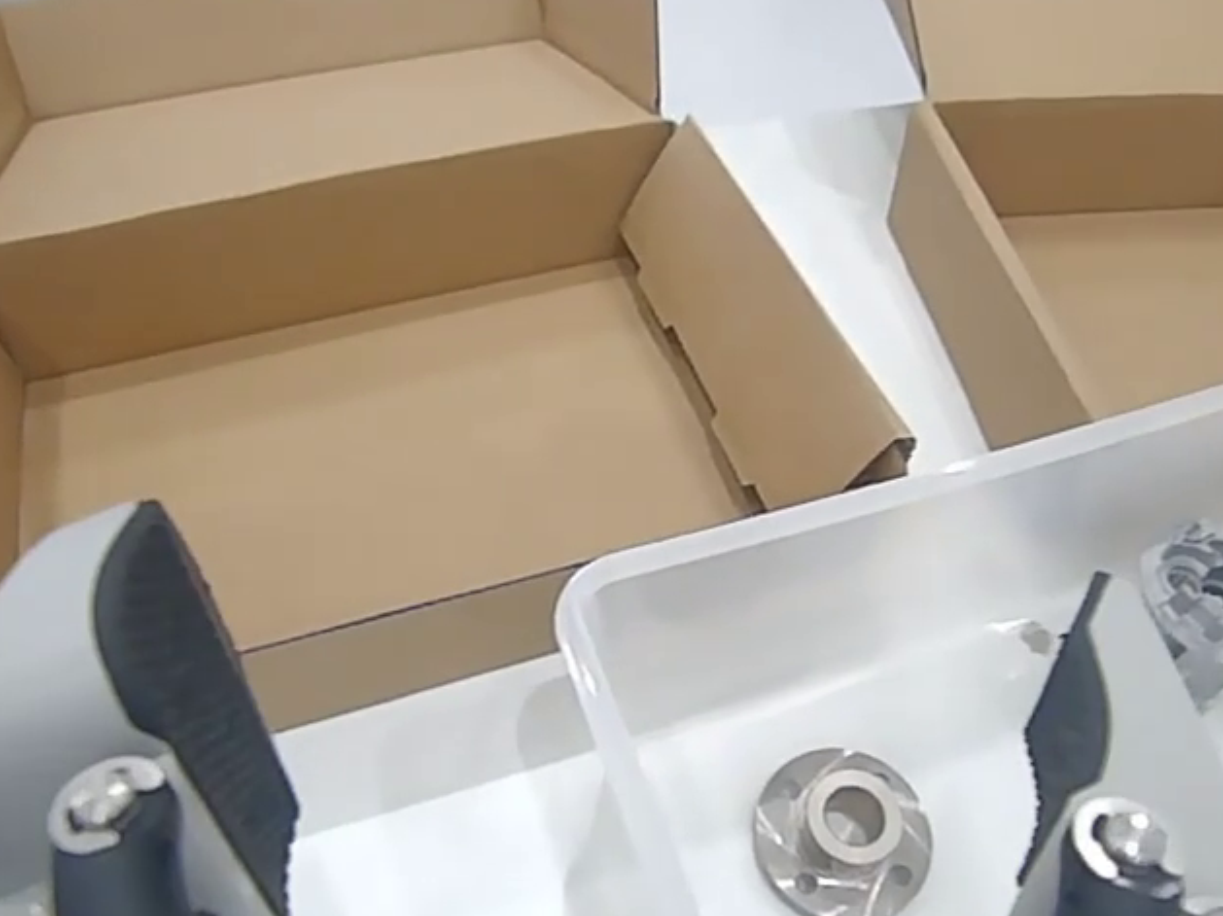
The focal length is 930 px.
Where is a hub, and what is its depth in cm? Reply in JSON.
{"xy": [835, 829], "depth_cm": 30.4}
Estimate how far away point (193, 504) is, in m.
0.381
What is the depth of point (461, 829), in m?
0.307
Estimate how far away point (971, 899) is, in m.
0.292
